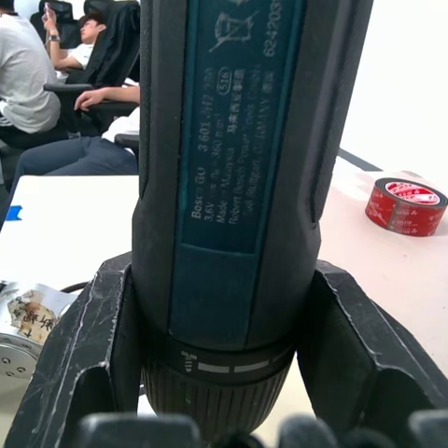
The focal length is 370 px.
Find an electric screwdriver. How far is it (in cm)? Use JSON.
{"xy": [247, 79], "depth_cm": 5.4}
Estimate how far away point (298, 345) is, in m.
0.083
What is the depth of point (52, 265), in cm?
41.2
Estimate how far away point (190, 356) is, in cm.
7.1
